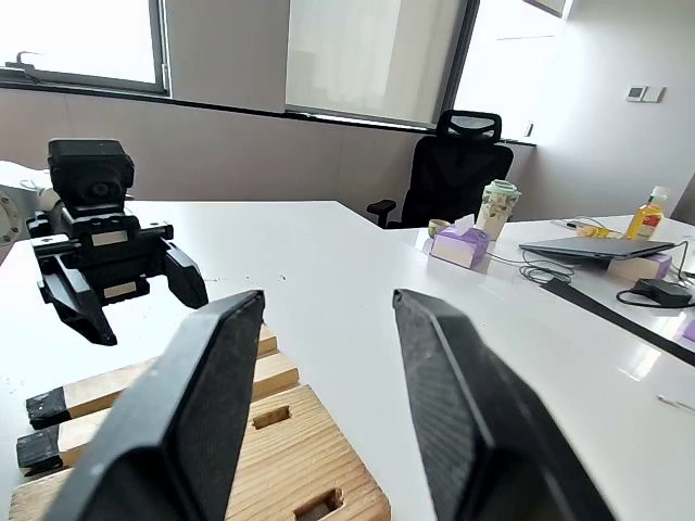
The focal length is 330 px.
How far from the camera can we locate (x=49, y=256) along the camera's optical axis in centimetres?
21.3

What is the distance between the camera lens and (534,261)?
0.782 m

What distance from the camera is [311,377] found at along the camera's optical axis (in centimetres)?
37.4

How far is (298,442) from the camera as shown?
0.901 ft

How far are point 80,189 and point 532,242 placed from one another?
0.982 metres

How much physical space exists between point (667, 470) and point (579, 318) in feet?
0.948

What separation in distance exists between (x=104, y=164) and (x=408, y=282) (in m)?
0.495

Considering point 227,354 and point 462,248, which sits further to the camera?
point 462,248

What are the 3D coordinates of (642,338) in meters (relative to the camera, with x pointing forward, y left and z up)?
(0.536, -0.491, -0.096)

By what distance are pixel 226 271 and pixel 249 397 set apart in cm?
49.7

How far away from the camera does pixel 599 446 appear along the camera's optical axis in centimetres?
33.7

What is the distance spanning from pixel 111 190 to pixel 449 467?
0.248 metres

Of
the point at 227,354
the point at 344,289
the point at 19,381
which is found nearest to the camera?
the point at 227,354

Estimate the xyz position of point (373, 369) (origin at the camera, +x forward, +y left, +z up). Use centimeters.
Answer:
(39.8, -3.9, -10.9)

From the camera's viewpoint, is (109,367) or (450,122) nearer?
(109,367)

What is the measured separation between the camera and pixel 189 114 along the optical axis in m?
1.172

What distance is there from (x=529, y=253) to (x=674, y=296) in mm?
279

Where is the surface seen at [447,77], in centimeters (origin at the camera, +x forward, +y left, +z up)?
(172.5, -55.9, 105.3)

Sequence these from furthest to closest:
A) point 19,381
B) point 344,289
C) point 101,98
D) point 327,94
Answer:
point 327,94 → point 101,98 → point 344,289 → point 19,381

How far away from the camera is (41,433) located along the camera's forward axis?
270 millimetres

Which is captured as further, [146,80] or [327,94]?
[327,94]

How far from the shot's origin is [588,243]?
0.832m

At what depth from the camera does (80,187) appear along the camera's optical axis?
0.205m
